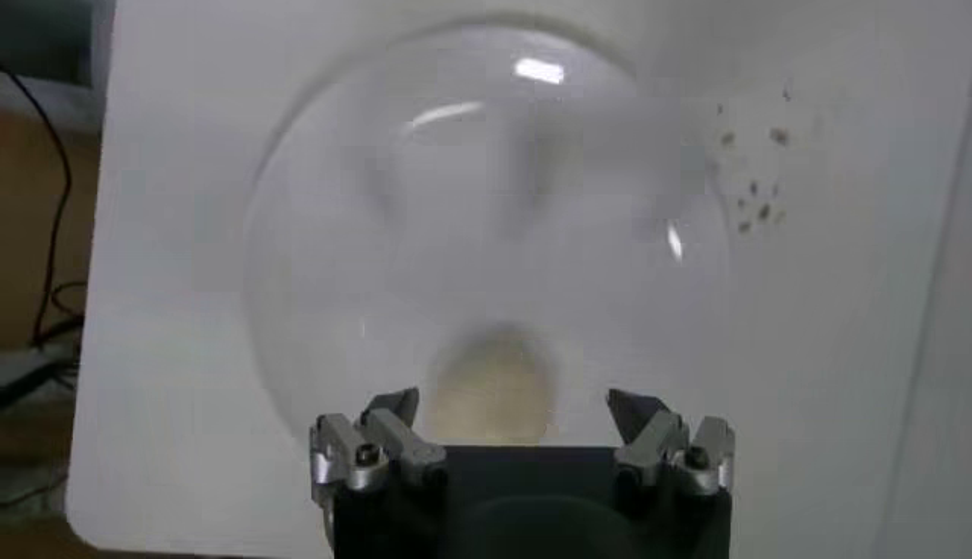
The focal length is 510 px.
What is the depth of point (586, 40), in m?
0.338
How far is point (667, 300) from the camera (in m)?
0.355
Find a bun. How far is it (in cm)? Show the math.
Pixel: (489, 385)
Edge pixels: (438, 385), (550, 385)
Apparent size = 550 - 438 = 112 px
True size ≈ 7.8 cm
Depth = focal length · true size / apparent size = 510 · 7.8 / 112 = 35.5 cm
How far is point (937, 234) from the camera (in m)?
0.386
